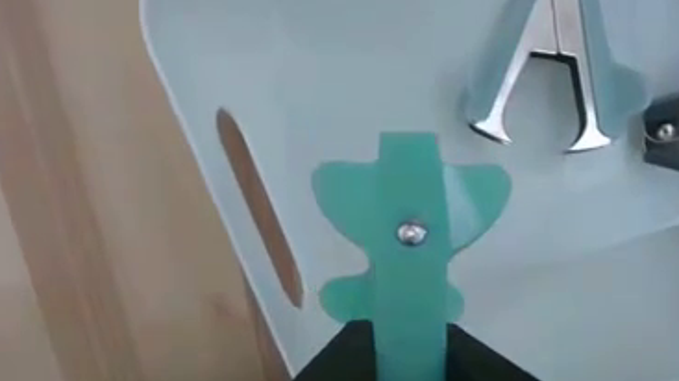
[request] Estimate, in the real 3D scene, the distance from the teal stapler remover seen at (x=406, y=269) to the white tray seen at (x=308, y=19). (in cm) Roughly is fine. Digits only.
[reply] 13
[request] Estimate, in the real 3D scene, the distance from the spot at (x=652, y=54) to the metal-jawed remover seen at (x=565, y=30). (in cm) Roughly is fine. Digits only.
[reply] 3
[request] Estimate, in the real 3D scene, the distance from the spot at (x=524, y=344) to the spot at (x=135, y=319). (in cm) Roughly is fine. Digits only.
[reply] 15
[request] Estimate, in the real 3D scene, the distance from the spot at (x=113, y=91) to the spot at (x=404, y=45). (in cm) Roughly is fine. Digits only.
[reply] 11
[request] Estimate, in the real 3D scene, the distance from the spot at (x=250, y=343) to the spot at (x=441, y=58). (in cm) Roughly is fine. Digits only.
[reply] 13
